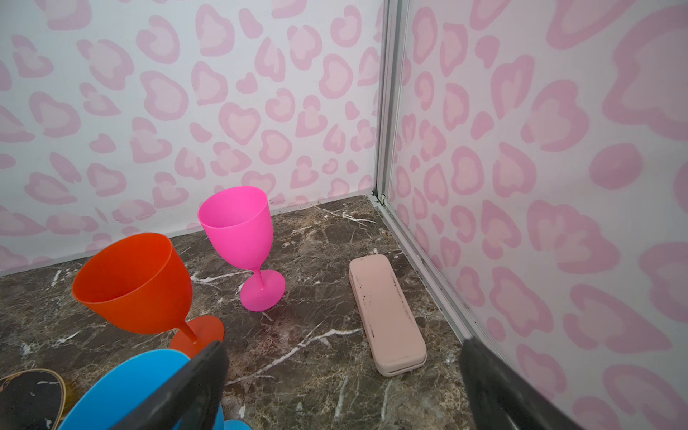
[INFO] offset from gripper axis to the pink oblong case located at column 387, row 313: right by 0.067 m; down by 0.177 m
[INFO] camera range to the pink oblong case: 0.336 m
